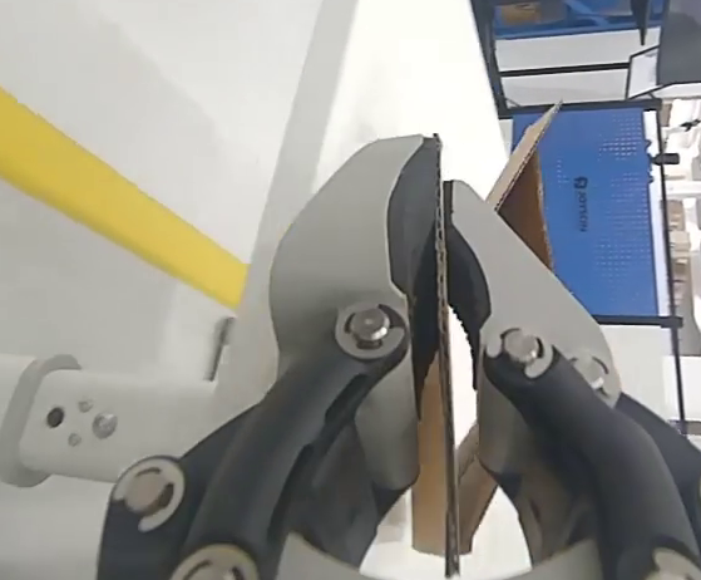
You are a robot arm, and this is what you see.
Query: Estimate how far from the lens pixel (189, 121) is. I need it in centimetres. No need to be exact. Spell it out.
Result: One hundred nine centimetres
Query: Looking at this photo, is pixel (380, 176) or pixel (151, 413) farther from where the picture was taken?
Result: Pixel (151, 413)
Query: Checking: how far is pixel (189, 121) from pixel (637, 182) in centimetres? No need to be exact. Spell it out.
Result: Three hundred forty-one centimetres
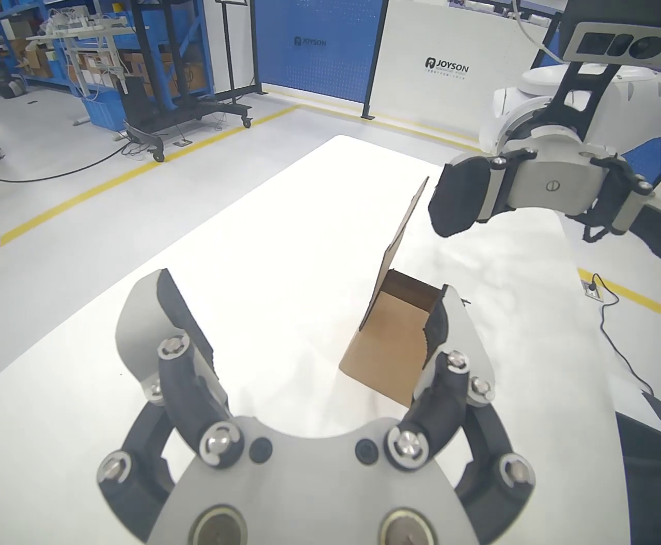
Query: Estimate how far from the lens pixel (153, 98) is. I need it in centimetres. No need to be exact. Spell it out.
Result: One hundred ninety-four centimetres
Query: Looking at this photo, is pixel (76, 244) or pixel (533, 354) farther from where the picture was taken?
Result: Pixel (76, 244)
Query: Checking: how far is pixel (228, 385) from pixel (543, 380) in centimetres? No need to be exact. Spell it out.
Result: Thirty-five centimetres
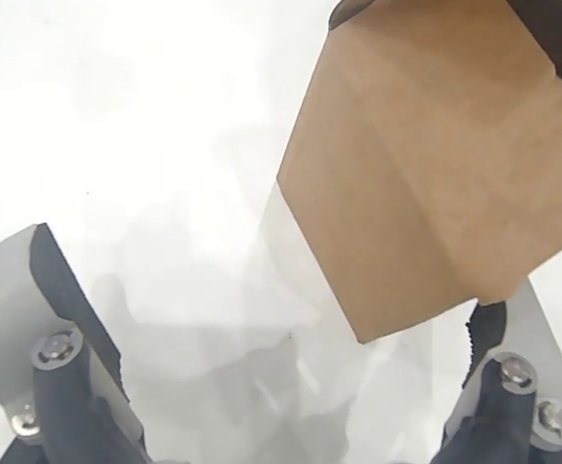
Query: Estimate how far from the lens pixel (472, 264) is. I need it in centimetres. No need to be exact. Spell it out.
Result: Nine centimetres
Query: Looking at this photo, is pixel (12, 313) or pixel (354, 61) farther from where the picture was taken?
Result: Pixel (354, 61)
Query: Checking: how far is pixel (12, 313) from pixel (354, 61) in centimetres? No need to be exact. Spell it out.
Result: Nine centimetres
